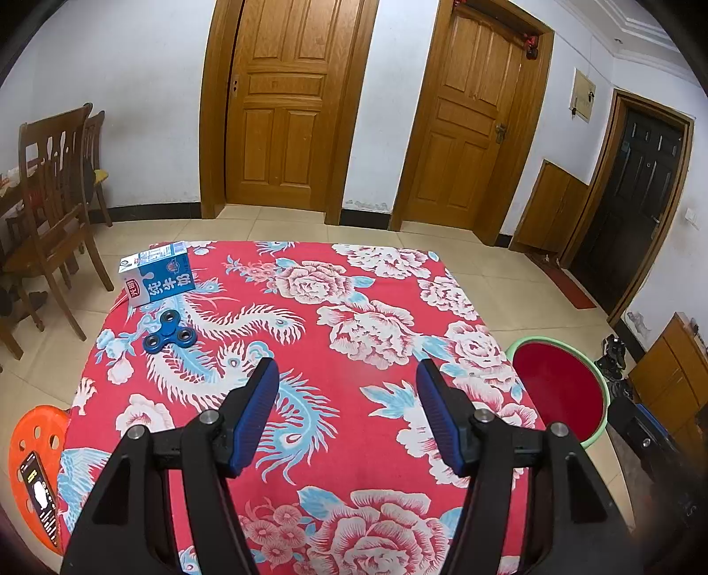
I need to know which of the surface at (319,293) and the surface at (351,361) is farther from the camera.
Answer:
The surface at (319,293).
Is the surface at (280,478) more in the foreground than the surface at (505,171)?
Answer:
Yep.
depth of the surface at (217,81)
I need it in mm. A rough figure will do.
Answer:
Around 1163 mm.
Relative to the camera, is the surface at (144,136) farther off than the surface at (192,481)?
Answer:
Yep.
